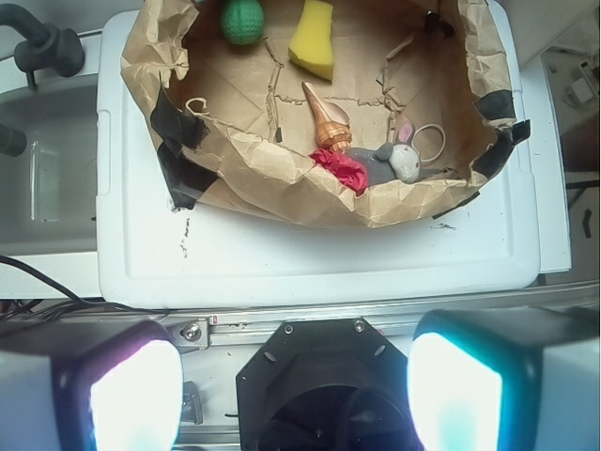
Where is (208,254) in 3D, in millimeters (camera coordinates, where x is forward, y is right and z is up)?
(270, -67, -21)

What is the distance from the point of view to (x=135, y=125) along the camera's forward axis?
27.6 centimetres

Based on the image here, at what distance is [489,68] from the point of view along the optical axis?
18.4 cm

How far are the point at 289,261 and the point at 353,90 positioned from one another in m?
0.170

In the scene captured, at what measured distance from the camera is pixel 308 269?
0.269 metres

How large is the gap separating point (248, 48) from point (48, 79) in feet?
0.689

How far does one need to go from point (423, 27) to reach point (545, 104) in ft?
0.474

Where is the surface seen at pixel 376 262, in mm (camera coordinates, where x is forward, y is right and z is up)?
(269, 79, -28)

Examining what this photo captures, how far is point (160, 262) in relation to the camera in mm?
271

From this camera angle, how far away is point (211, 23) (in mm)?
272

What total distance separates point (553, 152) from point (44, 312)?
0.523 meters

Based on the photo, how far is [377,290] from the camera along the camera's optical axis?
0.877 ft

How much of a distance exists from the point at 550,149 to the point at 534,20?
4.78 inches

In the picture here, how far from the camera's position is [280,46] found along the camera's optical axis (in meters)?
0.287

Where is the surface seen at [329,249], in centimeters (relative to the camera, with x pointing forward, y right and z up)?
(27.0, 3.8, -1.7)

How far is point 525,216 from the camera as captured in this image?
0.271 m

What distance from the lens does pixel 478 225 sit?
0.889 ft

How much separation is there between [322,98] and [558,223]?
25.6 centimetres
